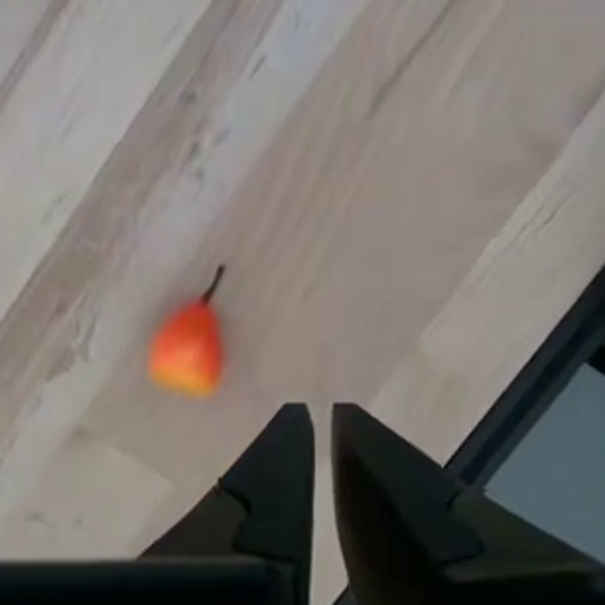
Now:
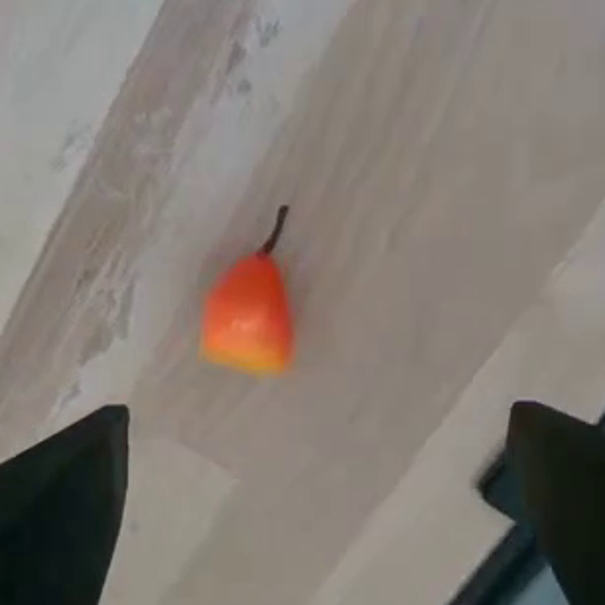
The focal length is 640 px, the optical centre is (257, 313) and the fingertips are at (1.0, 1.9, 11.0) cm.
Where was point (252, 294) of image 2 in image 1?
[192, 331]
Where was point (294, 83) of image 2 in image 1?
[237, 174]
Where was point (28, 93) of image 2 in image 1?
[30, 161]
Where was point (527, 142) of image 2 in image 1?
[406, 233]
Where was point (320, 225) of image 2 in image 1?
[249, 281]
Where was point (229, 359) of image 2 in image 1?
[169, 383]
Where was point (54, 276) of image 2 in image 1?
[32, 307]
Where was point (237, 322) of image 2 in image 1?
[178, 353]
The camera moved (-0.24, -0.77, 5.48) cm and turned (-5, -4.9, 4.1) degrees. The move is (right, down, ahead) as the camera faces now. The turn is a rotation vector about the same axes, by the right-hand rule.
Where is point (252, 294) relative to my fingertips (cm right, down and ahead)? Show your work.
Match in image 1: (192, 331)
Lens distortion: small
Corrected for the turn = (192, 331) rotated by (5, 4.9, -4.1) degrees = (246, 278)
Parallax in y = 278 - 294 = -16 px
Pixels from centre = 278 - 313 = -35 px
Depth = (focal length * move down - pixels from centre * move ahead) / parallax = (640 * (-0.77) - (-35) * 5.48) / (-16) = (-492.8 - (-191.8)) / (-16) = -301 / (-16) = 18.8 cm
Right of the camera = (x - centre x) * depth / focal length = (252 - 257) * 18.8 / 640 = -0.1 cm
Down from the camera = (y - centre y) * depth / focal length = (294 - 313) * 18.8 / 640 = -0.6 cm
From the fingertips = (right, down, depth) - fingertips = (-0.1, -0.6, 18.8) - (1.0, 1.9, 11.0) = (-1.1, -2.5, 7.8) cm
Is that point where the fingertips would close? no
